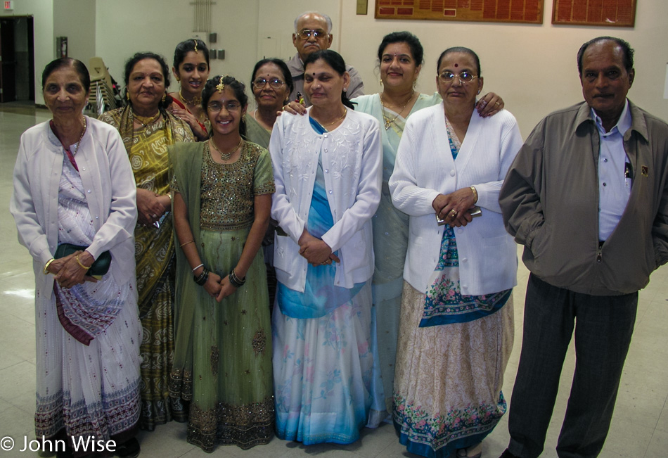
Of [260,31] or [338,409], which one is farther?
[260,31]

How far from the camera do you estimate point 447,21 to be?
720 cm

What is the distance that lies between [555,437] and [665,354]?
1411mm

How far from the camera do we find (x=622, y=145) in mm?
2117

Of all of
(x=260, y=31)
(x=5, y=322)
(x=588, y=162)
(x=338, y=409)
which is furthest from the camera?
(x=260, y=31)

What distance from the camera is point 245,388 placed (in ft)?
8.44

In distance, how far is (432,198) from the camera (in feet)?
7.87

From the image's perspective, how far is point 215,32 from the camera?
9.00m

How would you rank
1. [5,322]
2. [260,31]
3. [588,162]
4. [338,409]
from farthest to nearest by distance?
[260,31] > [5,322] > [338,409] > [588,162]

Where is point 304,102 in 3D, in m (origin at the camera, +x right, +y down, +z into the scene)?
(-0.17, -0.73, 3.38)

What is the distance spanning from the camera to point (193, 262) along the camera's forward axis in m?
2.46

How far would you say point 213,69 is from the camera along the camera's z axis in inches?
362

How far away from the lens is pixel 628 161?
6.84 feet

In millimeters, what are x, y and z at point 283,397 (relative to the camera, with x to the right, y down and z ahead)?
(-229, 757, 2641)

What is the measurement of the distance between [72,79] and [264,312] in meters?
1.22

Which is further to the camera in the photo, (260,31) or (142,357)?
(260,31)

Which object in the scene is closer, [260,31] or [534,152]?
[534,152]

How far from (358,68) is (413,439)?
19.8 feet

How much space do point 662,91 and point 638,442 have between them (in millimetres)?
5435

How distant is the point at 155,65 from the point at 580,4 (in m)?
5.76

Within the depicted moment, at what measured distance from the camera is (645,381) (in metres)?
3.36

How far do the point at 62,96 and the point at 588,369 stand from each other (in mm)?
2258

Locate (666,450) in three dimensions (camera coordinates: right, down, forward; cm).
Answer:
(152, 101, 269)
